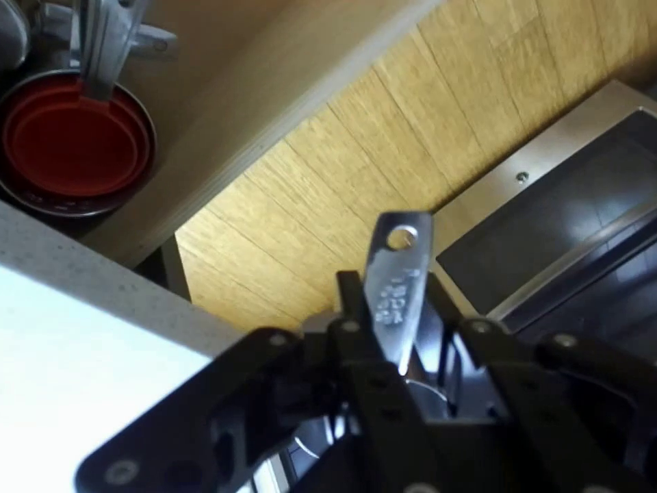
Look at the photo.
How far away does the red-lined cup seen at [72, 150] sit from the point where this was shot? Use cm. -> I'd estimate 24.7 centimetres.
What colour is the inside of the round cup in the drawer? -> Red
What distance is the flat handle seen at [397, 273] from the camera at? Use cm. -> It's about 15.5 centimetres away.
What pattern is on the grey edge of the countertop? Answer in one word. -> Speckled
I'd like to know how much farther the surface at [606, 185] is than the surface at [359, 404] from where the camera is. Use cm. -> Roughly 135.6 centimetres.
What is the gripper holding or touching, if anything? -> It is holding a metal utensil with a flat handle that has a hole near its end.
